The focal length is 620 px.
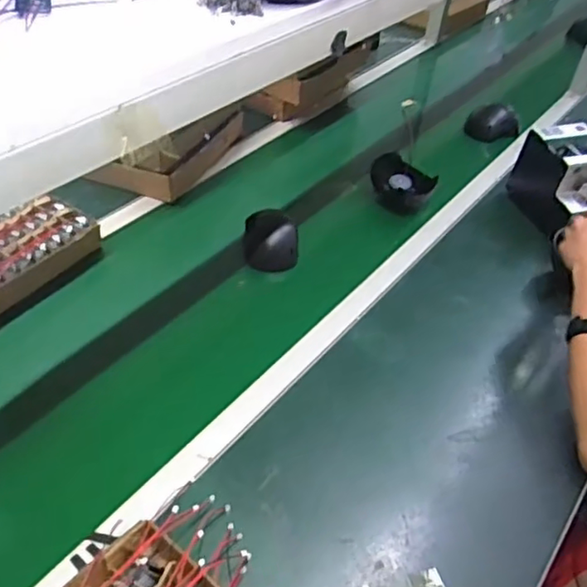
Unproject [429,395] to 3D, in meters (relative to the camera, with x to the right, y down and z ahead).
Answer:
(0.202, 0.151, 0.914)

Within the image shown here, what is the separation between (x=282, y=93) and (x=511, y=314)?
70.5cm

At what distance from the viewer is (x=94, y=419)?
0.875 meters

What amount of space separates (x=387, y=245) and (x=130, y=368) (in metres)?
0.578

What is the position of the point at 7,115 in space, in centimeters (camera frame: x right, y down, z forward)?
(-18.6, -11.5, 40.6)

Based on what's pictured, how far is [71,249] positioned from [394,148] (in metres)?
0.639

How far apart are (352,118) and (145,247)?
2.499ft

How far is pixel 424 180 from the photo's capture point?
3.947 ft

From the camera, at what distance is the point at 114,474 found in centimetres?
87.6

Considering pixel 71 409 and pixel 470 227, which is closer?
pixel 71 409

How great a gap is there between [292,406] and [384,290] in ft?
0.933

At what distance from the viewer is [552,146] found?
46.98 inches

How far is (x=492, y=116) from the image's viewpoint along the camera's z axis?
1494 mm

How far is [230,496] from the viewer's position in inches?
29.75

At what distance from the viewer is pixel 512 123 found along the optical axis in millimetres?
1488

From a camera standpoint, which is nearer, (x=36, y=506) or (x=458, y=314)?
(x=36, y=506)

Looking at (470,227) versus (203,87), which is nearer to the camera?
(203,87)

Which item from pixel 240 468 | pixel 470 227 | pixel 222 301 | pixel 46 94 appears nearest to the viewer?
pixel 46 94

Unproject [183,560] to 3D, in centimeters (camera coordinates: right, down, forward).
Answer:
(-11.5, 28.0, 64.1)

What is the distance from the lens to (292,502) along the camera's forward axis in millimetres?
763

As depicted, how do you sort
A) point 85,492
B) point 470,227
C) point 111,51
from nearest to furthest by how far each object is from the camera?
point 111,51 < point 85,492 < point 470,227

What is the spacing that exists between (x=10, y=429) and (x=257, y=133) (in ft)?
2.766

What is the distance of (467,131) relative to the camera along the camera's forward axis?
4.940 ft
